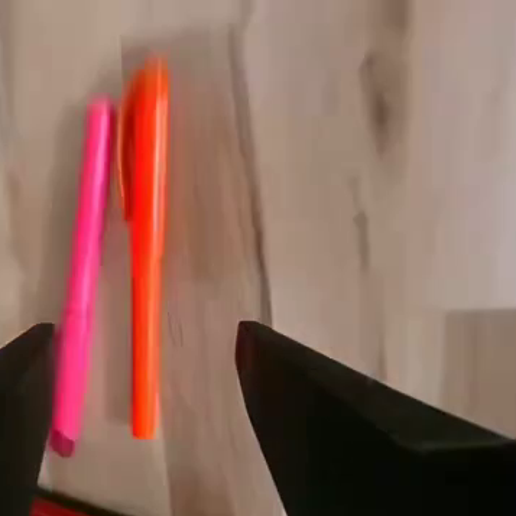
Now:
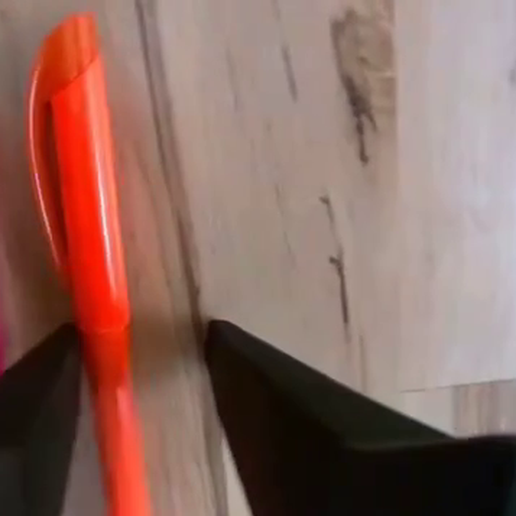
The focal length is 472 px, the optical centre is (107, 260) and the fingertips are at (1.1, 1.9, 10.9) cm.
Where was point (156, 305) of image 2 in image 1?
[231, 237]
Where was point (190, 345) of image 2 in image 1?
[252, 261]
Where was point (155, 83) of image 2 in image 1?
[240, 104]
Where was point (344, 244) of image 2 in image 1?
[366, 211]
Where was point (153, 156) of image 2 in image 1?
[237, 148]
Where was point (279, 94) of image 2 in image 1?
[321, 111]
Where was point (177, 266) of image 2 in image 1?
[247, 217]
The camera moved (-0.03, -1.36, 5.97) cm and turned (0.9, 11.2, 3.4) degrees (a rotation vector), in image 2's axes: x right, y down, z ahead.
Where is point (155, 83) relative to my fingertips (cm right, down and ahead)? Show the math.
Match in image 1: (240, 104)
Lens distortion: small
With the camera's turn undone = (240, 104) rotated by (-0.9, -11.2, -3.4) degrees = (135, 112)
Shift in y = 112 - 83 = 29 px
Pixels from centre = 112 - 260 = -148 px
Depth = (focal length * move down - pixels from centre * move ahead) / shift = (472 * (-1.36) - (-148) * 5.97) / 29 = (-641.92 - (-883.56)) / 29 = 241.64 / 29 = 8.3 cm
Right of the camera = (x - centre x) * depth / focal length = (155 - 107) * 8.3 / 472 = 0.8 cm
Down from the camera = (y - centre y) * depth / focal length = (83 - 260) * 8.3 / 472 = -3.1 cm
Offset = (right, down, depth) - fingertips = (0.8, -3.1, 8.3) - (1.1, 1.9, 10.9) = (-0.3, -5.0, -2.6) cm
If I closed now, would that point be between the fingertips? no
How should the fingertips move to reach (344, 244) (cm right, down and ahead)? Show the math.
Match in image 1: (366, 211)
Lens distortion: small
With the camera's turn undone = (366, 211) rotated by (-0.9, -11.2, -3.4) degrees = (253, 211)
Shift in x = 253 - 344 = -91 px
Pixels from centre = 253 - 107 = 146 px
Depth = (focal length * move right - pixels from centre * move ahead) / shift = (472 * (-0.03) - 146 * 5.97) / (-91) = (-14.16 - 871.62) / (-91) = -885.78 / (-91) = 9.7 cm
Right of the camera = (x - centre x) * depth / focal length = (344 - 107) * 9.7 / 472 = 4.9 cm
Down from the camera = (y - centre y) * depth / focal length = (244 - 260) * 9.7 / 472 = -0.3 cm
Offset = (right, down, depth) - fingertips = (4.9, -0.3, 9.7) - (1.1, 1.9, 10.9) = (3.8, -2.2, -1.2) cm
If I closed now, would that point be between the fingertips? no
